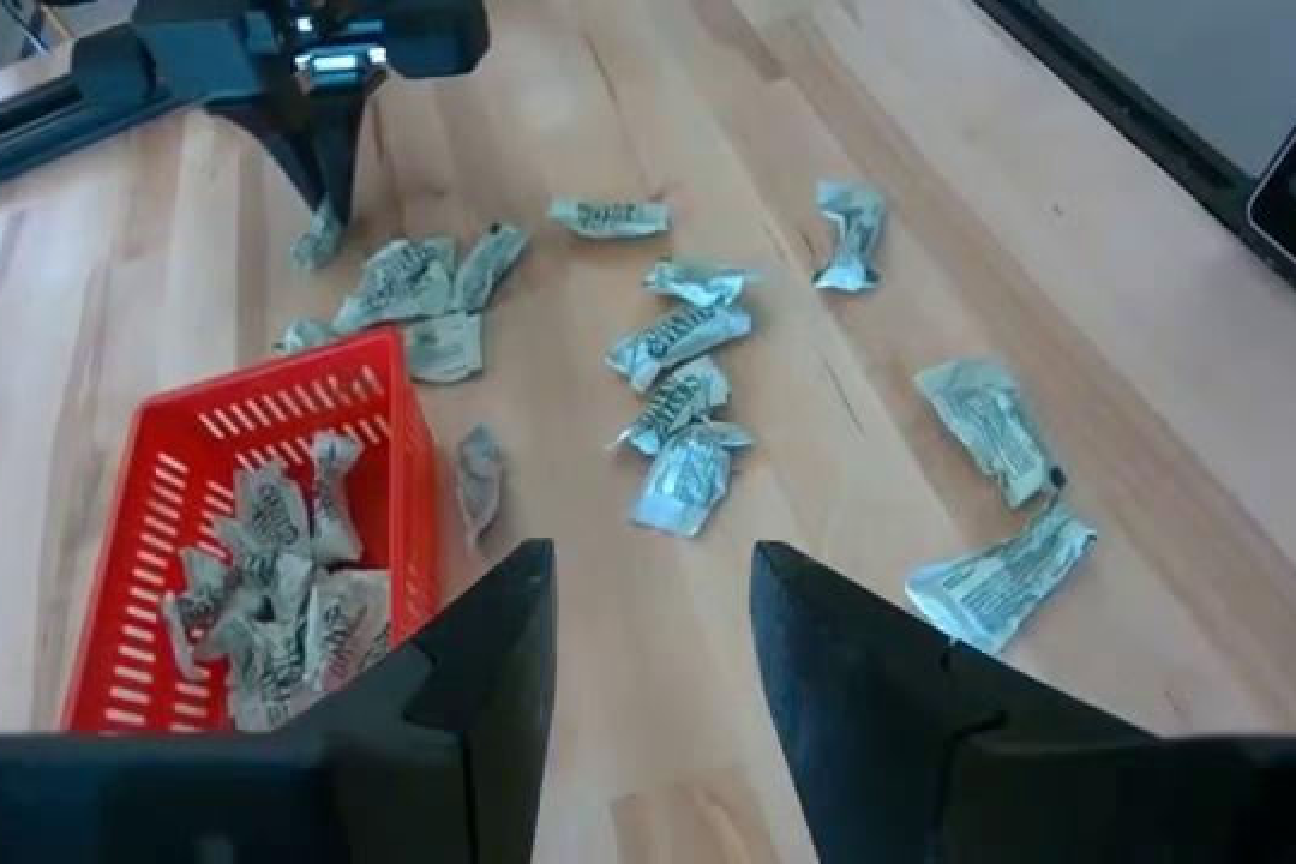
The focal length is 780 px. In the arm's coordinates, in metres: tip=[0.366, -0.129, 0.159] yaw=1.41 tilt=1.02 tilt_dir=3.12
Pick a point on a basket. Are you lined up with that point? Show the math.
Basket: pixel (198, 483)
Spot straight below the gripper: (736, 809)
Gap right in the picture ≈ -0.196 m
Gap up in the picture ≈ 0.124 m
Picture right, in the arm's axes = (cos(yaw), sin(yaw)) = (cos(1.41), sin(1.41)) = (0.160, 0.987)
Picture up, in the arm's axes = (-sin(yaw), cos(yaw)) = (-0.987, 0.160)
Move = gap right × picture right + gap up × picture up = -0.196 × (0.160, 0.987) + 0.124 × (-0.987, 0.160) = (-0.154, -0.174) m
New position = tip + move = (0.366, -0.129) + (-0.154, -0.174) = (0.212, -0.303) m
Distance to move = √((-0.154)² + (-0.174)²) = 0.232 m
Lined up (within 0.02 m)? 0.232 ≥ 0.02, so no
